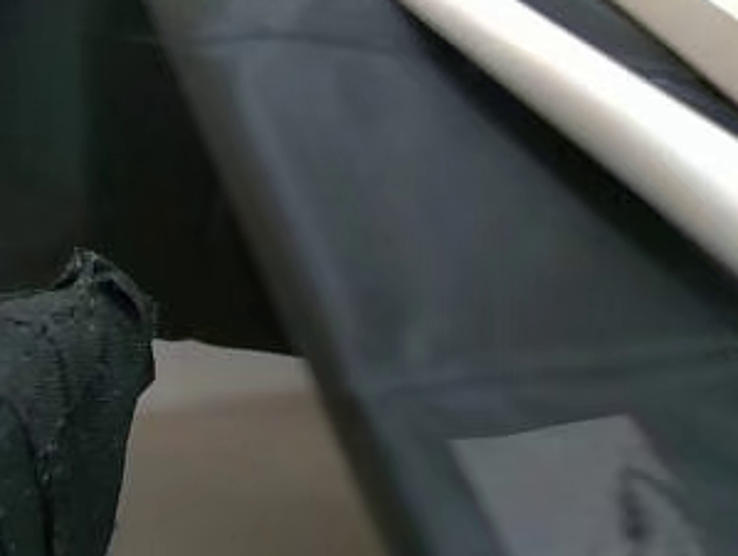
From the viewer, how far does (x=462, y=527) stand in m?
0.238

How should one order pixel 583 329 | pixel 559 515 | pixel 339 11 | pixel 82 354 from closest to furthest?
pixel 82 354 < pixel 559 515 < pixel 583 329 < pixel 339 11

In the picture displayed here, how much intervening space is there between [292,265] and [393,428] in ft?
0.248

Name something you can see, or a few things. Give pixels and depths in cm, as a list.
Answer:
- leg [638,129]: 36.2 cm

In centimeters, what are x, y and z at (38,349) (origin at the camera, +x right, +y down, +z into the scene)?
(-2.7, 0.6, 8.4)

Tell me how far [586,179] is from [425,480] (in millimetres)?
178

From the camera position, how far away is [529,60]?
0.411 metres

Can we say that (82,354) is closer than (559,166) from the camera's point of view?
Yes

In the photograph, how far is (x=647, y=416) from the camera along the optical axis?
0.281 m

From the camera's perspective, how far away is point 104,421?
0.298ft

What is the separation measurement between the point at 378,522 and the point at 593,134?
0.638 feet

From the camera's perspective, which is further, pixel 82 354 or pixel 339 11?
pixel 339 11

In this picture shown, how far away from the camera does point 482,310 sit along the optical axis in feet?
1.011

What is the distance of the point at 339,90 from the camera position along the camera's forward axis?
1.341 feet

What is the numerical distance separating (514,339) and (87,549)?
0.223 metres

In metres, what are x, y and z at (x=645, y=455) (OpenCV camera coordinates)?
(0.074, 0.047, 0.268)

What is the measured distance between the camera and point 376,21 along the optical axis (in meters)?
0.473

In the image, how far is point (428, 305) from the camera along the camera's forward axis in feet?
0.999
